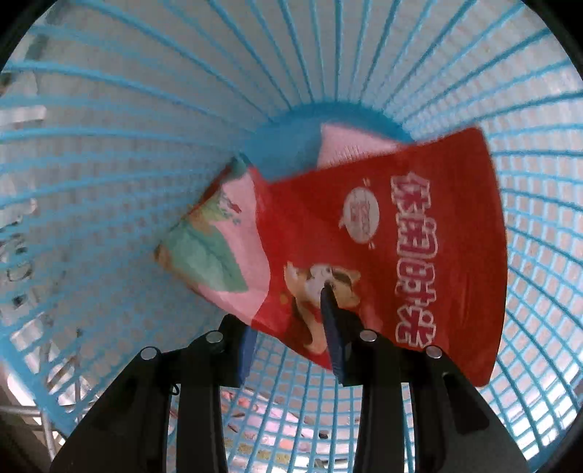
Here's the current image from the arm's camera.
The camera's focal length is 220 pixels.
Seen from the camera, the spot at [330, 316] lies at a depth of 9.6 cm.
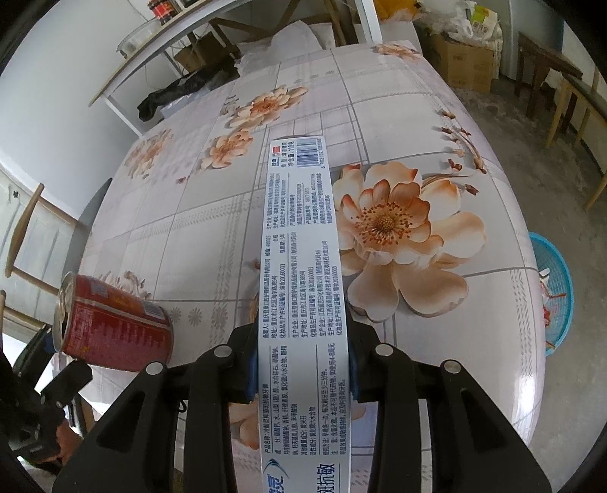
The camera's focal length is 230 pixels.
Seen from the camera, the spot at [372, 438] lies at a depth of 9.0 cm.
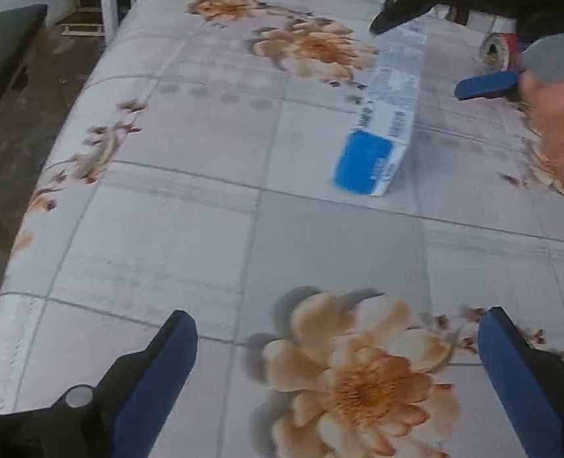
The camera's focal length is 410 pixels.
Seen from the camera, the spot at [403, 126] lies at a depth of 22.7 cm.
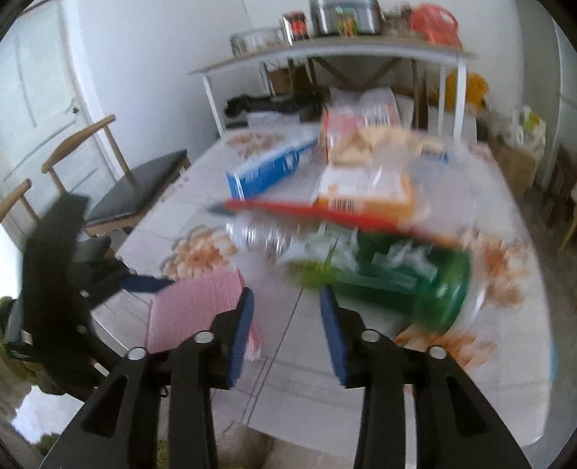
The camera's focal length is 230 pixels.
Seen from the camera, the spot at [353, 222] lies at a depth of 16.6 cm.
